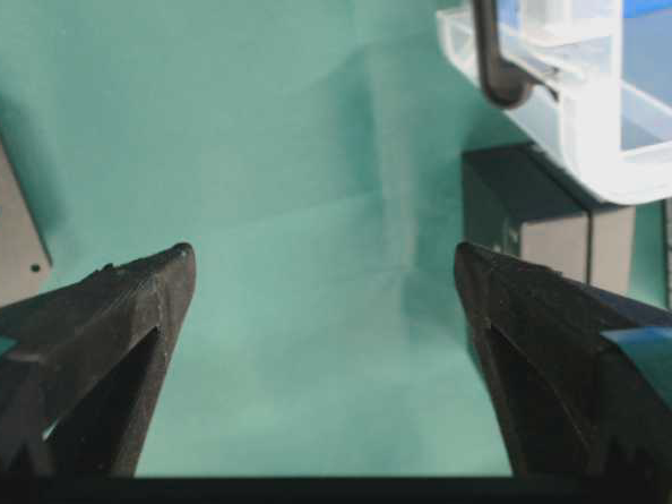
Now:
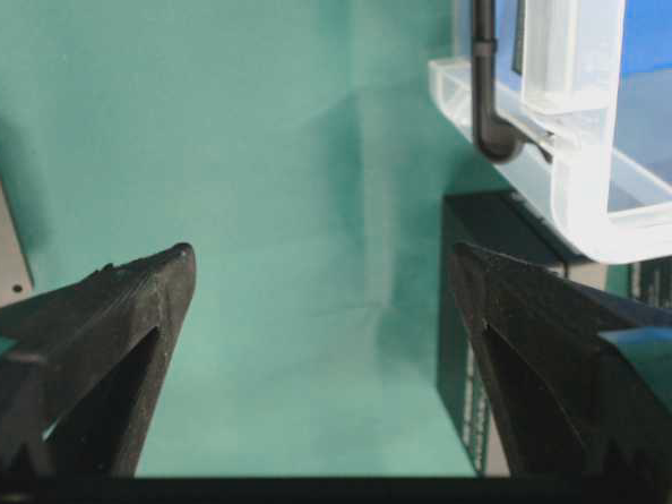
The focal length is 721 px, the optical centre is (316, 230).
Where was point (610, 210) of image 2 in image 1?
[625, 147]
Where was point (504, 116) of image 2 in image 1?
[510, 58]
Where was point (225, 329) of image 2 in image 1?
[247, 300]
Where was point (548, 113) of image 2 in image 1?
[548, 46]
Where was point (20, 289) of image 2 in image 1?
[38, 269]
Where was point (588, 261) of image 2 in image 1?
[615, 207]
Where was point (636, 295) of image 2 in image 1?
[671, 245]
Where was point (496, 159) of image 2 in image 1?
[505, 105]
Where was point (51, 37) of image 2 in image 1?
[49, 13]
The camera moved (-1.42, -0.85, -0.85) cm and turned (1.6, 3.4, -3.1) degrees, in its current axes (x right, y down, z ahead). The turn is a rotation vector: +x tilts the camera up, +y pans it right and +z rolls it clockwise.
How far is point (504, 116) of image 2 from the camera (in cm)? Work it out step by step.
In image 1: (510, 58)
Lens distortion: small
With the camera's turn undone = (510, 58) rotated by (-1.6, -3.4, 3.1) degrees = (472, 91)
Disparity in x = 472 - 504 = -32 px
Pixels from centre = 472 - 316 = 156 px
Depth = (focal length · move right - pixels from centre · move ahead) / disparity = (721 · (-1.42) - 156 · (-0.85)) / (-32) = (-1023.82 - (-132.6)) / (-32) = -891.22 / (-32) = 27.9 cm
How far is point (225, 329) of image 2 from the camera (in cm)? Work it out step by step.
In image 1: (247, 300)
Lens distortion: small
With the camera's turn undone = (247, 300) rotated by (-1.6, -3.4, 3.1) degrees = (199, 316)
Disparity in x = 199 - 225 = -26 px
Pixels from centre = 199 - 316 = -117 px
Depth = (focal length · move right - pixels from centre · move ahead) / disparity = (721 · (-1.42) - (-117) · (-0.85)) / (-26) = (-1023.82 - 99.45) / (-26) = -1123.27 / (-26) = 43.2 cm
